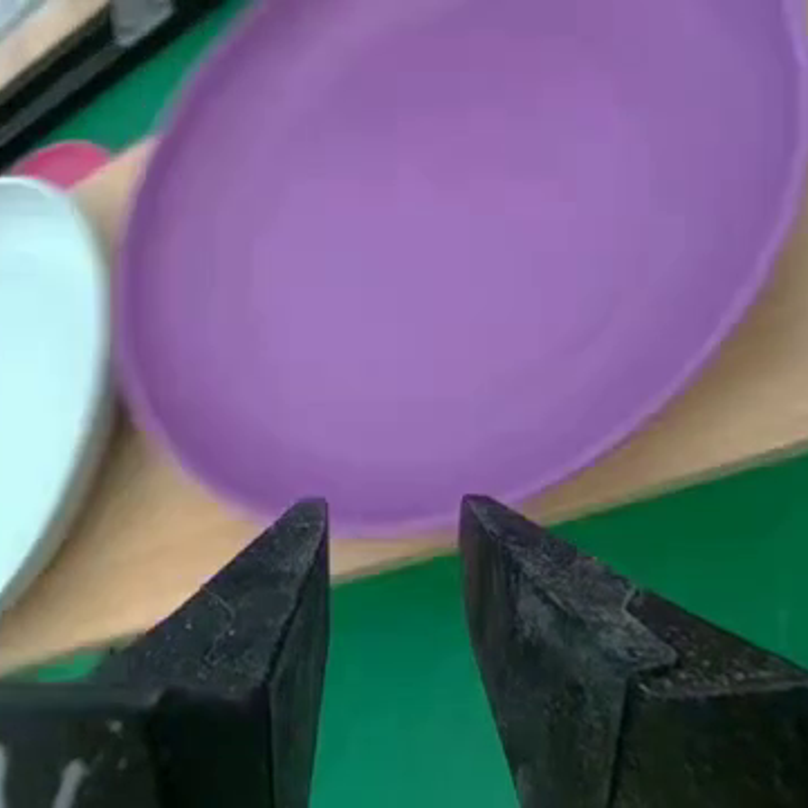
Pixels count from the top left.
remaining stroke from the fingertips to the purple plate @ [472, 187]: 13cm
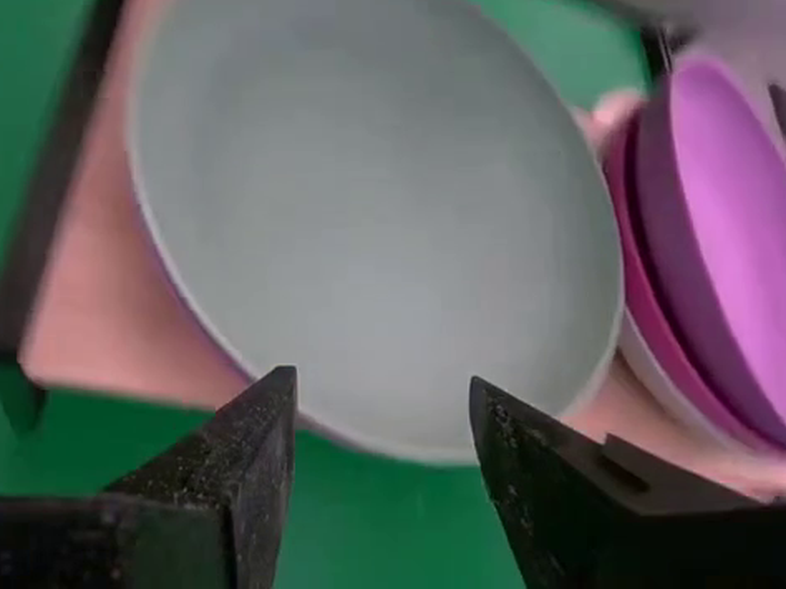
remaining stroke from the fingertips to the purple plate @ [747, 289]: 18cm
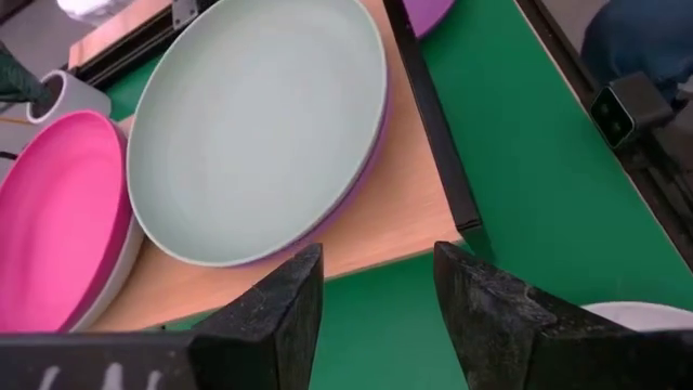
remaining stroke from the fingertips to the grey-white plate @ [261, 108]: 17cm
